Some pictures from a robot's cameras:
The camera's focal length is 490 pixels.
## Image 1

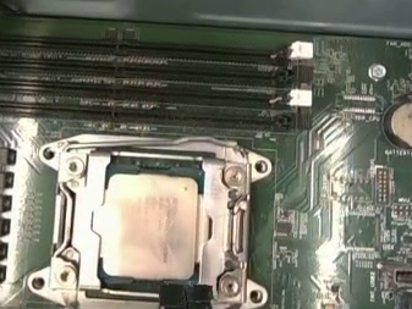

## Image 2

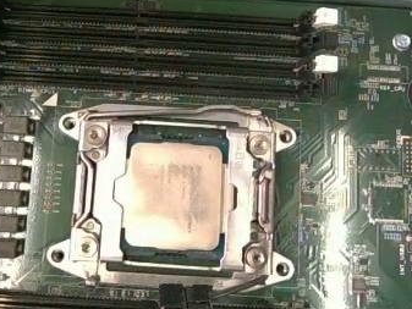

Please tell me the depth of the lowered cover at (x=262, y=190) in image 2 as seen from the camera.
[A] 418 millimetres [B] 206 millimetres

B

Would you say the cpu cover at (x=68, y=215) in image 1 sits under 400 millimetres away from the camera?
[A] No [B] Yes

B

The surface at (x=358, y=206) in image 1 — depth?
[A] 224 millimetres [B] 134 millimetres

A

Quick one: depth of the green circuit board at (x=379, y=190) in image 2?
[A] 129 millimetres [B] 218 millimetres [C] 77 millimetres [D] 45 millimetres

B

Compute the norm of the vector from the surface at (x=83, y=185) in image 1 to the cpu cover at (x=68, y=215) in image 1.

14 millimetres

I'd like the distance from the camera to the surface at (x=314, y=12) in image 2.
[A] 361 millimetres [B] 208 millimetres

B

